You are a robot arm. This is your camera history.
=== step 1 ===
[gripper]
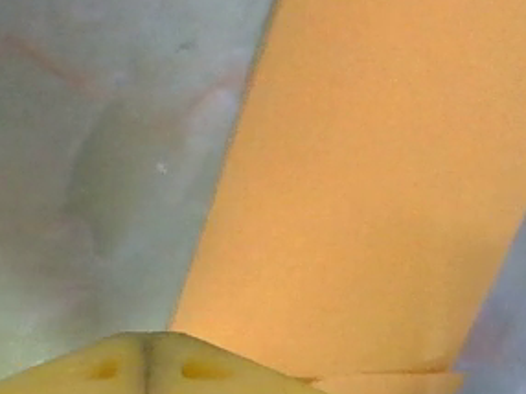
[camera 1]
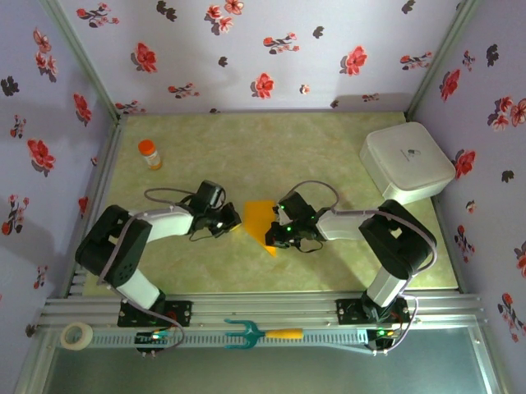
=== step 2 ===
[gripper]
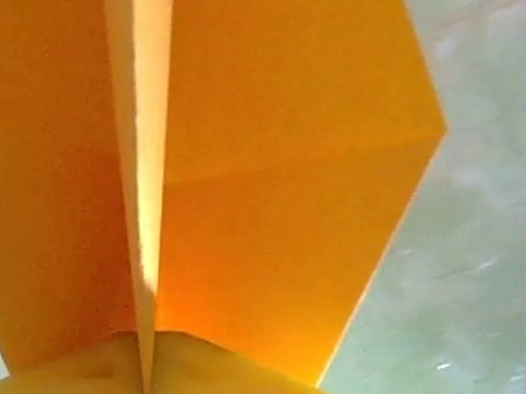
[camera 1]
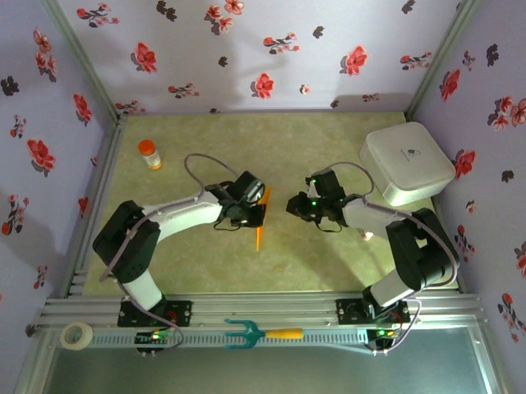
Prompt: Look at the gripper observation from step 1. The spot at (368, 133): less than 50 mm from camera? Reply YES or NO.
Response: NO.

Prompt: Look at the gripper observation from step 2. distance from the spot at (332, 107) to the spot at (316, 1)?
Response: About 13 mm.

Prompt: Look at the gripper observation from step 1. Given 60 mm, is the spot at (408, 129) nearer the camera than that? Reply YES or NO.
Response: NO.

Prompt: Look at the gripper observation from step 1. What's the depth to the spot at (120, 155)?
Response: Its depth is about 89 mm.

